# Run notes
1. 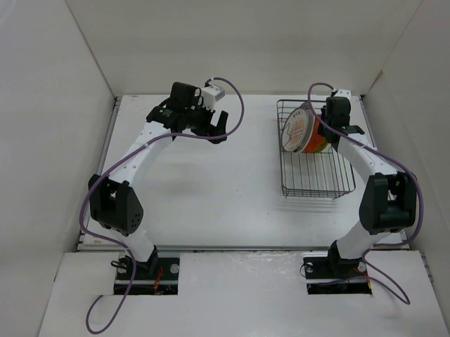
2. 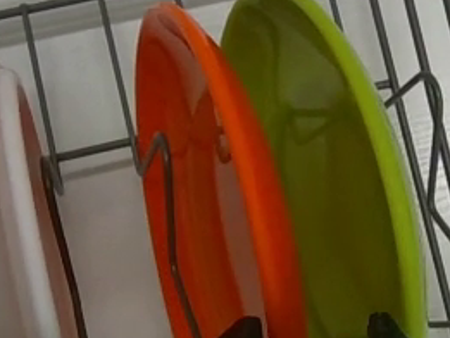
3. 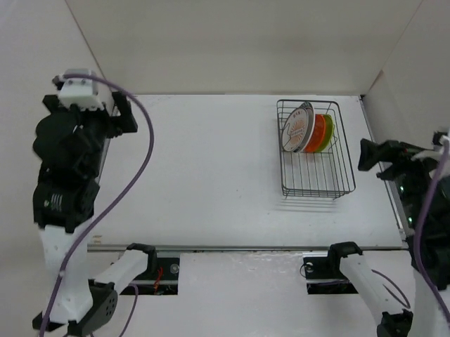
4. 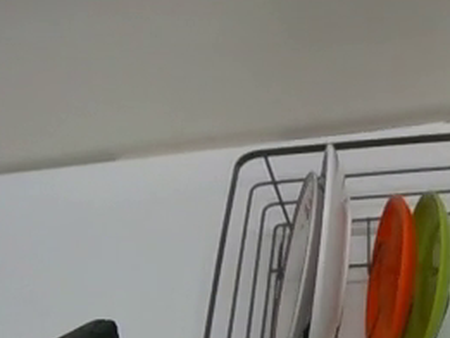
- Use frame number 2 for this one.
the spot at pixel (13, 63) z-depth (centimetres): 31
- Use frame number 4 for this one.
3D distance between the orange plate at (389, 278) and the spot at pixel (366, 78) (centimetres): 32
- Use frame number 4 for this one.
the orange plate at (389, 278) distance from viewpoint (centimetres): 54
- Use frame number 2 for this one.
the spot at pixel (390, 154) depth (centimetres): 15
